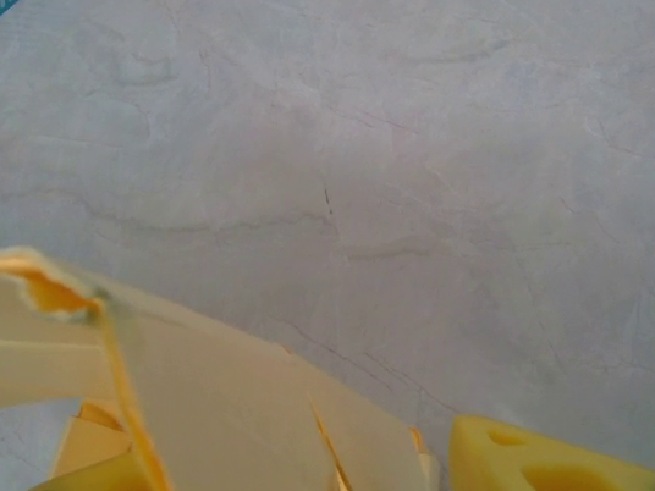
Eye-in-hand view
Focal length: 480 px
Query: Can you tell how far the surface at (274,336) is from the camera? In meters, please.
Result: Close to 0.236 meters.
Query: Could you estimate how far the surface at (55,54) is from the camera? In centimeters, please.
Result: About 46.3 centimeters.
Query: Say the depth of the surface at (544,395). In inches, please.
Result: It's about 7.2 inches away.
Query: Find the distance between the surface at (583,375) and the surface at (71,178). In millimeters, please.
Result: 351 millimeters or so.
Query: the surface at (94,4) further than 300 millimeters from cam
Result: Yes.
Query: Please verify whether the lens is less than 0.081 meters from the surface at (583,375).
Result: No.
